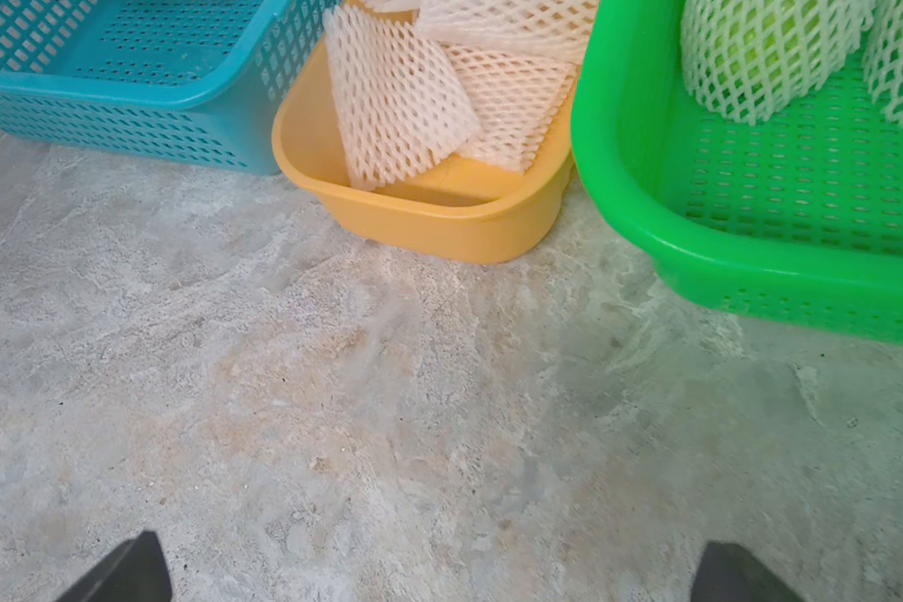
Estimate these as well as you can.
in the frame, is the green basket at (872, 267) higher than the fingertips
yes
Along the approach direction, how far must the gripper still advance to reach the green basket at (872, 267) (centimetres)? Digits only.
8.6
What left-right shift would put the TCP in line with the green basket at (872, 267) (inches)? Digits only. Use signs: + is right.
+5.1
